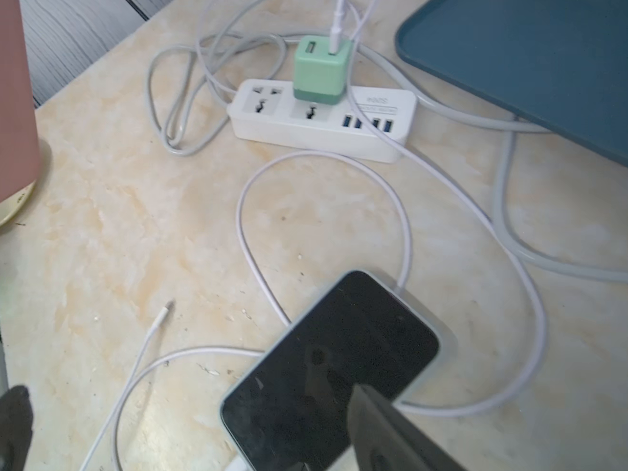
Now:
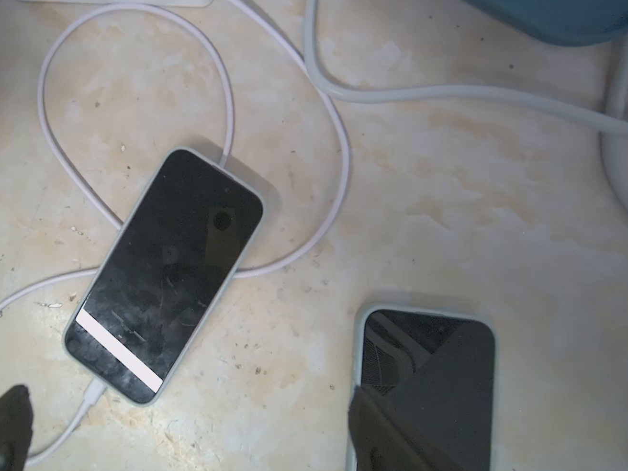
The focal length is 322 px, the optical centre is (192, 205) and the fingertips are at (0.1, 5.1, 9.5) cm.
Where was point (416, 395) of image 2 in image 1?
out of view
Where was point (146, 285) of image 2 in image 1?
[305, 382]
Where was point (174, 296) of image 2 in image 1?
[332, 403]
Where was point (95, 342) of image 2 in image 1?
[248, 420]
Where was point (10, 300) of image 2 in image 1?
[177, 355]
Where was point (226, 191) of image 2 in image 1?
[400, 319]
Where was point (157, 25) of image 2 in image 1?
[345, 170]
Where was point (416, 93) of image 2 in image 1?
out of view
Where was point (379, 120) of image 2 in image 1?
[584, 295]
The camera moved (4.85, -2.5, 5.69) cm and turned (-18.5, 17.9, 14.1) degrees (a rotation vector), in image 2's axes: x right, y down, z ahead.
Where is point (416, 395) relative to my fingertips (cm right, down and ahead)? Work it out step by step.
In image 1: out of view, so can't triangulate
Estimated depth ≈ 18.4 cm
Right of the camera ≈ 12.8 cm
Down from the camera ≈ 10.1 cm
Offset = (right, down, depth) - fingertips = (12.8, 10.1, 18.4) - (0.1, 5.1, 9.5) = (12.7, 5.0, 8.9) cm
Would closing now pinch that exact spot? no
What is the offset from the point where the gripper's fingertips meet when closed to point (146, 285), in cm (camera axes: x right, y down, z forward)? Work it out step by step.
In image 1: (305, 382)
Lens distortion: small
Without the rotation = (305, 382) rotated by (18.5, -17.9, -14.1) degrees = (216, 241)
Disparity in x = 216 - 146 = 70 px
Pixels from centre = 216 - 192 = 24 px
Depth = (focal length * move right - pixels from centre * move ahead) / disparity = (322 * 4.85 - 24 * 5.69) / 70 = (1561.7 - 136.56) / 70 = 1425.14 / 70 = 20.4 cm
Right of the camera ≈ -2.9 cm
Down from the camera ≈ 4.7 cm
Offset = (right, down, depth) - fingertips = (-2.9, 4.7, 20.4) - (0.1, 5.1, 9.5) = (-3.0, -0.4, 10.9) cm
Would closing now pinch that exact spot? no
